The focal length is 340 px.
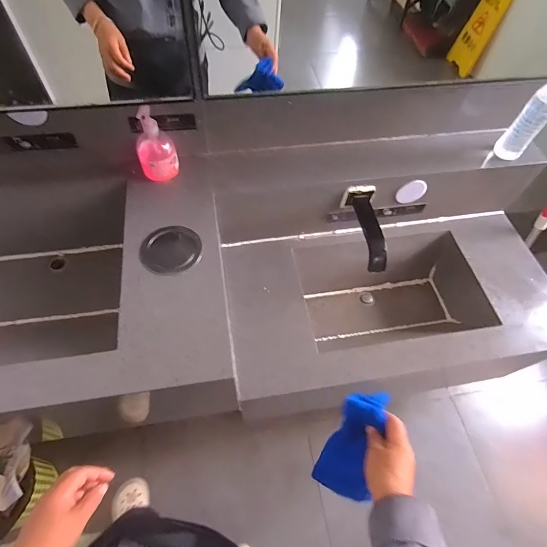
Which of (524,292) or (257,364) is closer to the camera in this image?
(257,364)

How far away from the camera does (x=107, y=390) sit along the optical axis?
0.599 meters

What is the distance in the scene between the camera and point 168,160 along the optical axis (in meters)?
0.785

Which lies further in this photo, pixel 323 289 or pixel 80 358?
pixel 323 289

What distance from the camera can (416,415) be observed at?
1.401 m

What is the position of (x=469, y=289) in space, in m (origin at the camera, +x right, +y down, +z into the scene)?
(0.549, 0.045, 0.979)

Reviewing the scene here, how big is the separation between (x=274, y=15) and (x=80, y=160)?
123.1 centimetres

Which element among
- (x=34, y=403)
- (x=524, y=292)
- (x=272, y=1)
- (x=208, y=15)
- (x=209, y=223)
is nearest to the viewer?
(x=34, y=403)

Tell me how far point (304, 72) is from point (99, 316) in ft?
7.461

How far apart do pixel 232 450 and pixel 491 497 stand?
2.883 ft

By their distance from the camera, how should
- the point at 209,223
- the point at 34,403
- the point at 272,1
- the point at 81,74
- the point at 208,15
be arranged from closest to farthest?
the point at 34,403 < the point at 209,223 < the point at 208,15 < the point at 272,1 < the point at 81,74

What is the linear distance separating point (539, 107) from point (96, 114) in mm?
1167

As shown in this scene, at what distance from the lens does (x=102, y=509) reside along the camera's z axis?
1.120 meters

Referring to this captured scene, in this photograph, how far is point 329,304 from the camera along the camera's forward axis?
111.1cm

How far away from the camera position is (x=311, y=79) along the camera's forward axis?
2.416 m

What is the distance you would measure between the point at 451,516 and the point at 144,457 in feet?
3.569

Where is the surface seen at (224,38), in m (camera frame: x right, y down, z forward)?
(-0.157, -0.748, 1.100)

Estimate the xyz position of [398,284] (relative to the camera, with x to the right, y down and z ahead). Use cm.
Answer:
(40.6, 3.6, 113.5)

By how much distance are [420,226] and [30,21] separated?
2.037m

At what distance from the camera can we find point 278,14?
5.476ft

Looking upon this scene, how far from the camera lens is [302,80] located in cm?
239.0

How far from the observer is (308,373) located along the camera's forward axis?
0.795m

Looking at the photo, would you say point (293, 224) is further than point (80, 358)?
Yes
